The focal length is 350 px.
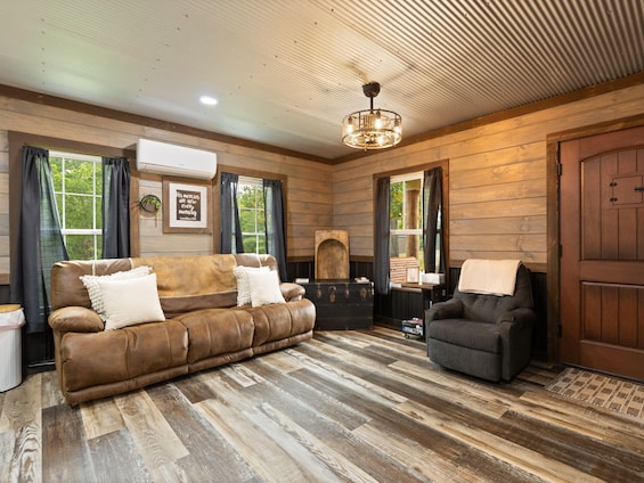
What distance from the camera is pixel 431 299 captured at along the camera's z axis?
12.7ft

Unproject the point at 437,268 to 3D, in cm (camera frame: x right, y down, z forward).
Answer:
(139, 32, 410)

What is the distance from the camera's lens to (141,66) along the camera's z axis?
9.02 ft

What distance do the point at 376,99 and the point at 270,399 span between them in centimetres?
283

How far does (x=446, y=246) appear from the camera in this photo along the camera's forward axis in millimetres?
4048

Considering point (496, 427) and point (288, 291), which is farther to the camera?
point (288, 291)

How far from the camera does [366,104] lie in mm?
3457

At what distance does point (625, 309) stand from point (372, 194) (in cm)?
312

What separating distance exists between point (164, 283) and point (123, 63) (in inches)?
78.1

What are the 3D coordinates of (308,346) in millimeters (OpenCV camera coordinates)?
(-143, 1172, 3851)

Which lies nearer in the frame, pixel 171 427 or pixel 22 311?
pixel 171 427

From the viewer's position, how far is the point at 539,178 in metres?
3.28

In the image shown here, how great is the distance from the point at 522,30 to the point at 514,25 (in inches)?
3.7

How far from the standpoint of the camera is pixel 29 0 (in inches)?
79.6

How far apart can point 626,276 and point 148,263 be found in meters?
4.36

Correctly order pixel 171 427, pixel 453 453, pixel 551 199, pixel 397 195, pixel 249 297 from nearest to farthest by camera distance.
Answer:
1. pixel 453 453
2. pixel 171 427
3. pixel 551 199
4. pixel 249 297
5. pixel 397 195

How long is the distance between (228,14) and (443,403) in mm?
2930

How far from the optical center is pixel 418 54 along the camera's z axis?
8.17ft

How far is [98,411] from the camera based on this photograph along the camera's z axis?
2479 mm

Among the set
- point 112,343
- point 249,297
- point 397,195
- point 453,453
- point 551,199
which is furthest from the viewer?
point 397,195

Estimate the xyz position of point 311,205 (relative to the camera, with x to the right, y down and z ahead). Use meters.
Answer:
(-0.15, -0.56, 5.37)

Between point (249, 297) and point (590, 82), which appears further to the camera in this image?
point (249, 297)

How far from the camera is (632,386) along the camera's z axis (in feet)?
8.69
